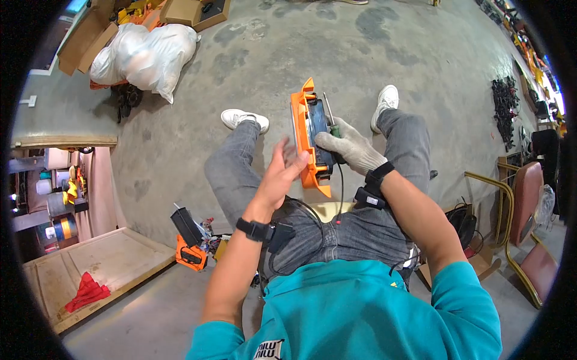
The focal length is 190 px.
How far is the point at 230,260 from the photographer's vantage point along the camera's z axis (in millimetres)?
296

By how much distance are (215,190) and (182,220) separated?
529 mm

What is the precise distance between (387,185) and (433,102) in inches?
25.54

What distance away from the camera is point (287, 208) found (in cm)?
44.4

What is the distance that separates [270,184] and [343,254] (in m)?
0.196

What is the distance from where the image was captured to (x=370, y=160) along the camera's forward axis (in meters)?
0.329

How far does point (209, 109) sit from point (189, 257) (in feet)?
2.757

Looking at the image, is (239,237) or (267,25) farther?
(267,25)

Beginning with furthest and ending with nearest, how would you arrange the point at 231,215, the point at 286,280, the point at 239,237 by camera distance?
the point at 231,215, the point at 286,280, the point at 239,237

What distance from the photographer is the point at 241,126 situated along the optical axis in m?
0.664

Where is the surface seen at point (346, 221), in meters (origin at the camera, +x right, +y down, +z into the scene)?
(0.130, 0.094, 0.396)

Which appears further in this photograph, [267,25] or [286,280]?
[267,25]

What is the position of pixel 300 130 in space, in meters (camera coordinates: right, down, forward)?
(0.024, -0.096, 0.355)

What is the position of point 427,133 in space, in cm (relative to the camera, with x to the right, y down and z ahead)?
(32.4, -10.8, 33.3)

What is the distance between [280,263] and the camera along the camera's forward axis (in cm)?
37.0

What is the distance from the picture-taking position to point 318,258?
339mm

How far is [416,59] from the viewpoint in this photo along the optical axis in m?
0.572

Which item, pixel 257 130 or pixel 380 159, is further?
pixel 257 130

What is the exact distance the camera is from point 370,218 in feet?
1.209

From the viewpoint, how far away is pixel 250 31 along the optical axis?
2.365 ft

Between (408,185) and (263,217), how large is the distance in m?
0.276

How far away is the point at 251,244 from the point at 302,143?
0.689 ft

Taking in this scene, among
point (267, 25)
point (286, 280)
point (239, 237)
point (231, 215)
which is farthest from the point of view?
point (267, 25)
